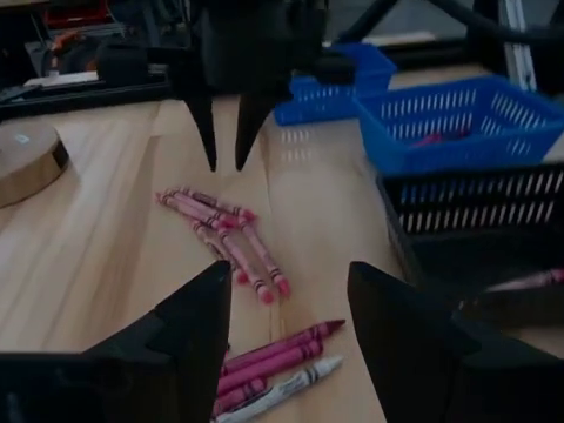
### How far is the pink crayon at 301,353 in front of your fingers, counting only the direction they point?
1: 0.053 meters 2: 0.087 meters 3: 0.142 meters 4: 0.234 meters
2

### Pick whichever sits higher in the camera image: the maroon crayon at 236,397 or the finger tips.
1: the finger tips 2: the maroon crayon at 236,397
1

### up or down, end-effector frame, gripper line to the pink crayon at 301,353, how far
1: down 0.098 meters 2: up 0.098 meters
1

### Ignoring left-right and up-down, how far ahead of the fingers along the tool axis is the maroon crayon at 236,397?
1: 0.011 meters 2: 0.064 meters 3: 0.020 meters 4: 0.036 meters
2

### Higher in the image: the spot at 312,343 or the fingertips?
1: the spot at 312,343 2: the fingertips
2

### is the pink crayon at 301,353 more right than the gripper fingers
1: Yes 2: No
1

